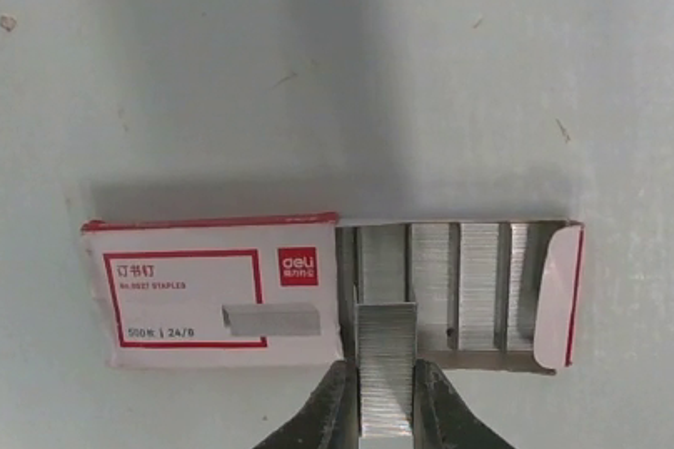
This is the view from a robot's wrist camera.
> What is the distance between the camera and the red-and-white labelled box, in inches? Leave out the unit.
7
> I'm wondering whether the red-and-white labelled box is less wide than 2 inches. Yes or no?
Yes.
